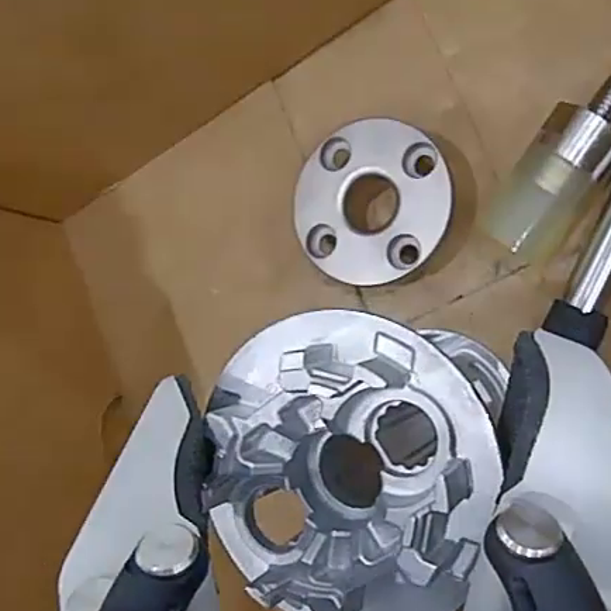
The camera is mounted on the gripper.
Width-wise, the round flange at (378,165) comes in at 55 millimetres.
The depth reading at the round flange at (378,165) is 229 millimetres.
